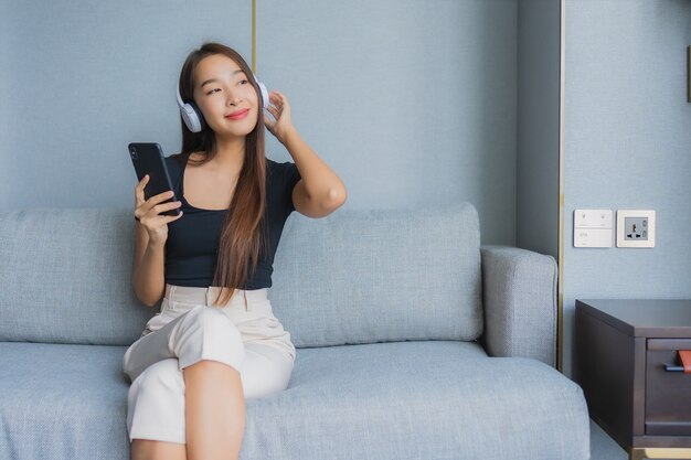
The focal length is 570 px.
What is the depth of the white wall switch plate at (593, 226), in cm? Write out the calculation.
Edge pixels: (572, 228), (613, 228)
Actual size ~ 11.3 cm
Size in the image = 613 - 572 = 41 px
Depth = focal length * actual size / size in the image = 570 * 11.3 / 41 = 157.1 cm
